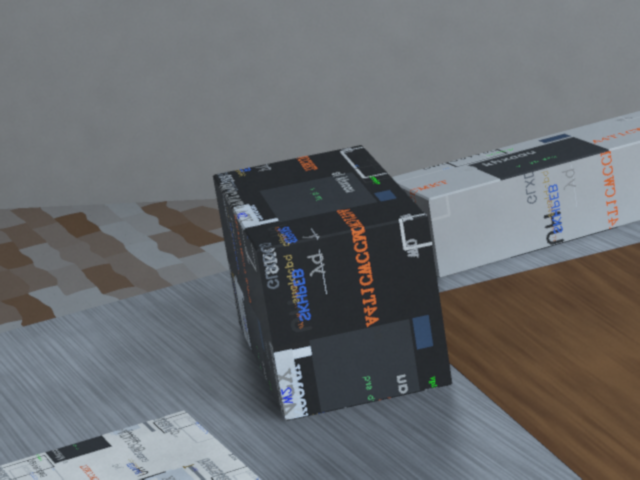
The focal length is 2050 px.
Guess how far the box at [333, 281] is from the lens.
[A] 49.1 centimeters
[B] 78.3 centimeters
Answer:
[B] 78.3 centimeters
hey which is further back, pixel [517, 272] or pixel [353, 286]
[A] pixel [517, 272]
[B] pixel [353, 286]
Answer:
[A] pixel [517, 272]
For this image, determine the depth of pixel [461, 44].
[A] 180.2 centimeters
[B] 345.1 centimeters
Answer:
[B] 345.1 centimeters
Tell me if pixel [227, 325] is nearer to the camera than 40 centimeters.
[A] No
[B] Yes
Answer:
[A] No
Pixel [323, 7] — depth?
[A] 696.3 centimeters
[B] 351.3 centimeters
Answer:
[B] 351.3 centimeters
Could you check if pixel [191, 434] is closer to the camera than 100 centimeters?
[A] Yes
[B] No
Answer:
[A] Yes
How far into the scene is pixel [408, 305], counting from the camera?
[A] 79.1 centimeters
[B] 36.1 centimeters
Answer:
[A] 79.1 centimeters
